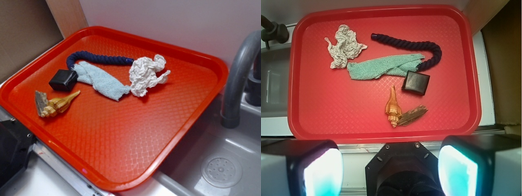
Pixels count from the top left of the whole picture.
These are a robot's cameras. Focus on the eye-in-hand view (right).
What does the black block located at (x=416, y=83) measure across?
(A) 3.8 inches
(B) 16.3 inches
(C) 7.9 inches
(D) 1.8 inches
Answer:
(D) 1.8 inches
